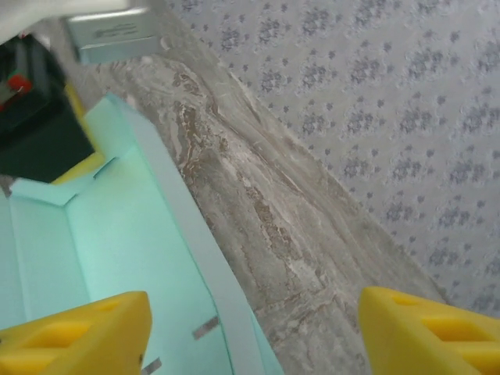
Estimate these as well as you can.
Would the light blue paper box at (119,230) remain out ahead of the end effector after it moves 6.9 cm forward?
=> Yes.
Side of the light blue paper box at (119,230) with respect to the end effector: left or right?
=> I'm going with left.
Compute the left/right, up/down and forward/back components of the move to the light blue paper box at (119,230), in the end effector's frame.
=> Move the gripper 9.3 cm to the left, 4.6 cm down and 11.1 cm forward.
